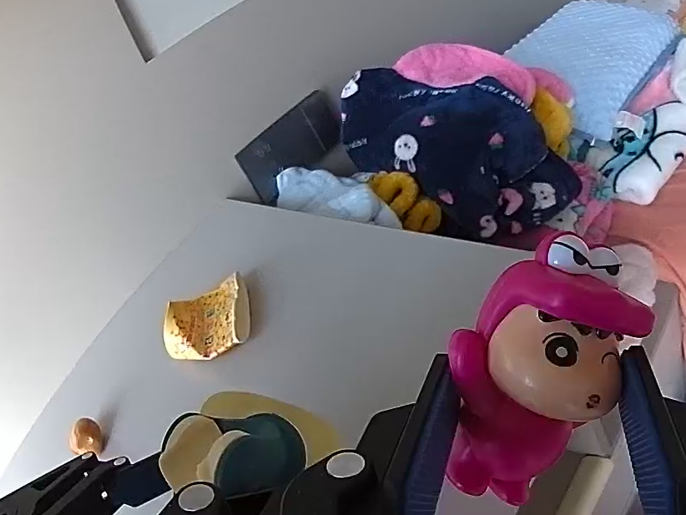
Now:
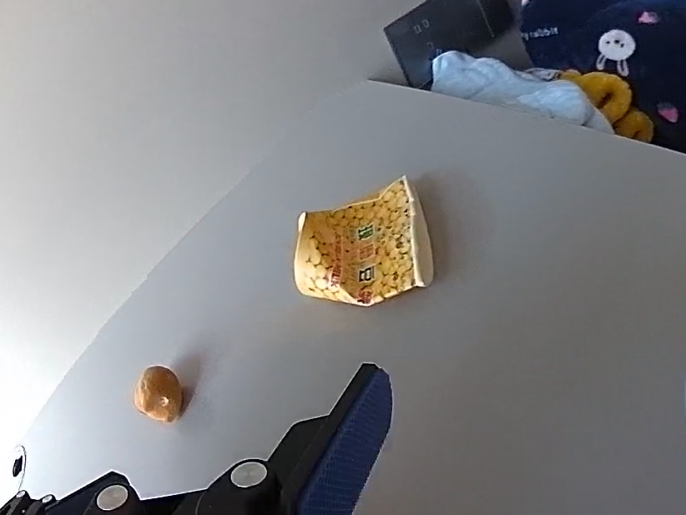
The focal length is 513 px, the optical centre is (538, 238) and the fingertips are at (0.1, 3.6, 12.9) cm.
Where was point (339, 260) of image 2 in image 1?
[192, 331]
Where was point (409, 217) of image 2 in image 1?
[233, 299]
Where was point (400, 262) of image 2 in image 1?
[226, 329]
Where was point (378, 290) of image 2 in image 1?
[215, 348]
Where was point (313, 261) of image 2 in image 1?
[174, 332]
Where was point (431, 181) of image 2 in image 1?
[256, 274]
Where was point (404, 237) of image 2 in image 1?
[229, 312]
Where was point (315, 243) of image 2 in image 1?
[176, 320]
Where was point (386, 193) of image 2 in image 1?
[224, 285]
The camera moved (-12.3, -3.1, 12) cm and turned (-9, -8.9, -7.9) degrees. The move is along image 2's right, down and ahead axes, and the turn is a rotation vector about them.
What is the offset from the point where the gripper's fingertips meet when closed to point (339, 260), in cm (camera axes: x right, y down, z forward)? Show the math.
In image 1: (192, 331)
Lens distortion: too large to triangulate
Depth by eye ≈ 28.2 cm
Right of the camera ≈ -11.6 cm
Down from the camera ≈ 1.3 cm
From the fingertips = (right, down, depth) − fingertips = (-11.6, 1.3, 28.2) − (0.1, 3.6, 12.9) = (-11.7, -2.3, 15.3) cm
If I closed now, would that point be between the fingertips? no
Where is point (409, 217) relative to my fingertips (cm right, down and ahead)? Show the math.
In image 1: (233, 299)
Lens distortion: too large to triangulate
Depth by eye ≈ 29.9 cm
Right of the camera ≈ -7.7 cm
Down from the camera ≈ -1.3 cm
From the fingertips = (right, down, depth) − fingertips = (-7.7, -1.3, 29.9) − (0.1, 3.6, 12.9) = (-7.8, -4.9, 17.0) cm
If I closed now, would that point be between the fingertips? no
